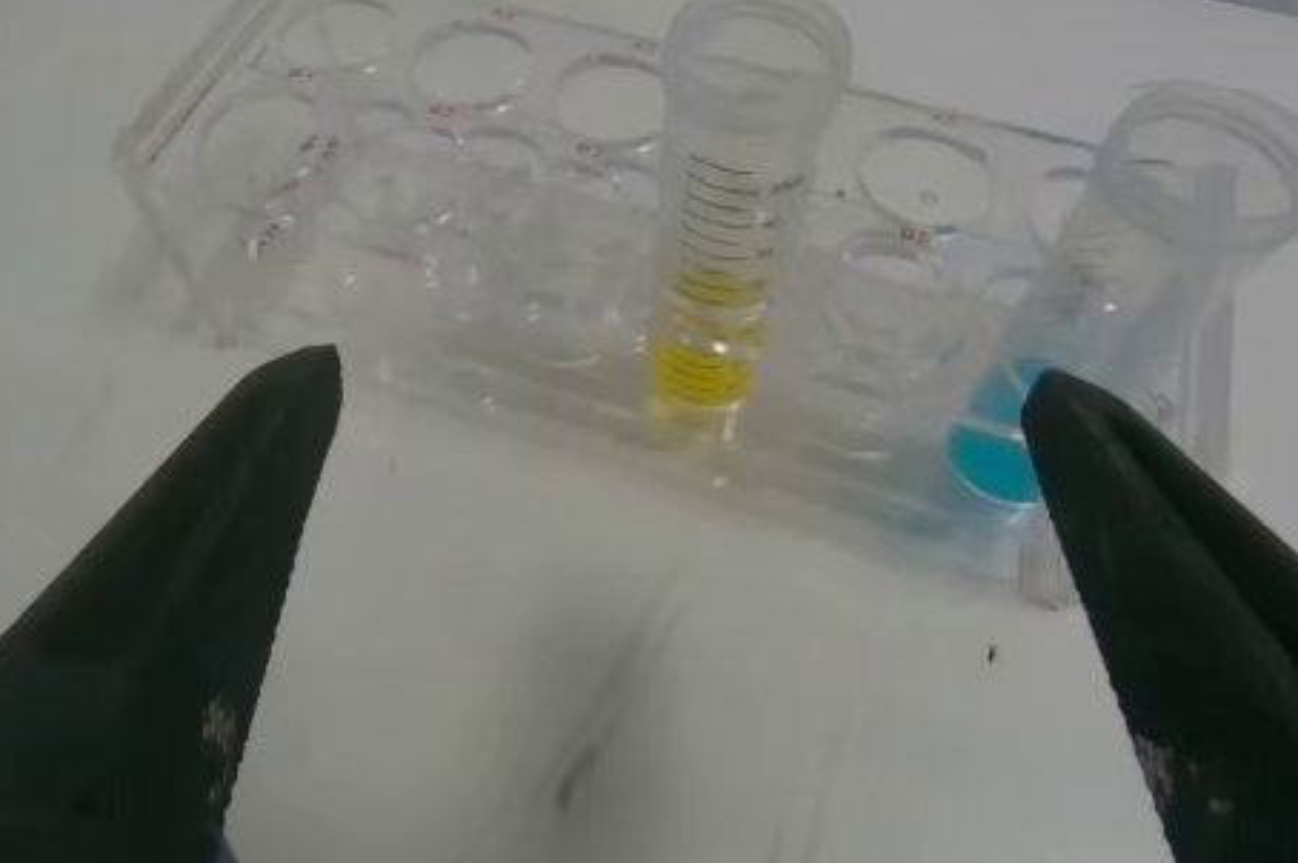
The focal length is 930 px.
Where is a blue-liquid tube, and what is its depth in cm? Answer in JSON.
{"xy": [1210, 178], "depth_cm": 14.3}
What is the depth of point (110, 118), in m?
0.311
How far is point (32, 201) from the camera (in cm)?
29.4
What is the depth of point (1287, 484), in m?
0.244
